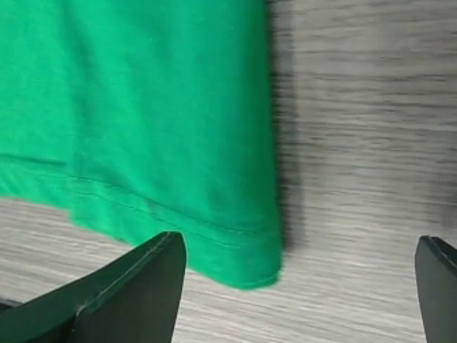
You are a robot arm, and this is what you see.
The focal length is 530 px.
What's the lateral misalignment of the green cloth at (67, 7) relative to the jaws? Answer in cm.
left: 7.6 cm
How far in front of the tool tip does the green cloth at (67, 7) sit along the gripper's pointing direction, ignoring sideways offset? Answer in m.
0.073 m
